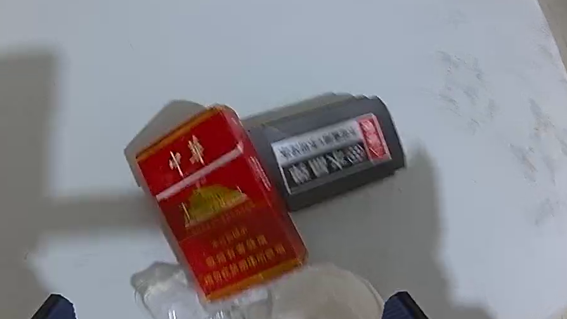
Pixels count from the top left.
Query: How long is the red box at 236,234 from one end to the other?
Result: 8.6 cm
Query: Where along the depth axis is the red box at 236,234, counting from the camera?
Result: 18.7 cm
